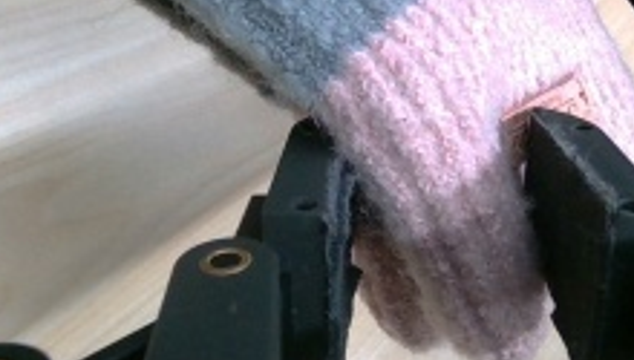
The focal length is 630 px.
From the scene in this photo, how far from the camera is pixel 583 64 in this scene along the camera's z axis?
10.8 centimetres

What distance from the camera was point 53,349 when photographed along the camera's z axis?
0.199m

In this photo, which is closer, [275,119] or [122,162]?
[122,162]

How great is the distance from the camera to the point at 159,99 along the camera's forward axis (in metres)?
0.243

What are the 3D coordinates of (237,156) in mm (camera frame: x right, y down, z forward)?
(-30, -9, 250)

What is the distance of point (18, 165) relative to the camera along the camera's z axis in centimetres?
21.2

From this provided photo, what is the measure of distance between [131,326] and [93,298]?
1.5 centimetres

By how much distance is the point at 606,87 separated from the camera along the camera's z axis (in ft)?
0.364

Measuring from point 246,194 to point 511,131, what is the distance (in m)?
0.161

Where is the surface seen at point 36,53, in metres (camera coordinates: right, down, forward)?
(-0.098, -0.045, 0.228)

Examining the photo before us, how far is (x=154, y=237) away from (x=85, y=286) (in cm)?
2.7

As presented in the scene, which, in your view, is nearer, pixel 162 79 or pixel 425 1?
pixel 425 1

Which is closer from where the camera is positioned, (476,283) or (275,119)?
(476,283)

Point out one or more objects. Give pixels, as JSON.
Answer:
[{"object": "pink cuff", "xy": [453, 194]}]

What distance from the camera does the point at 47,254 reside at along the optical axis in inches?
8.15

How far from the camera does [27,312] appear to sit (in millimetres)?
200

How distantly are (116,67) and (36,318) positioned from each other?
0.092 m

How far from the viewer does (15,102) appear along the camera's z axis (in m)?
0.219
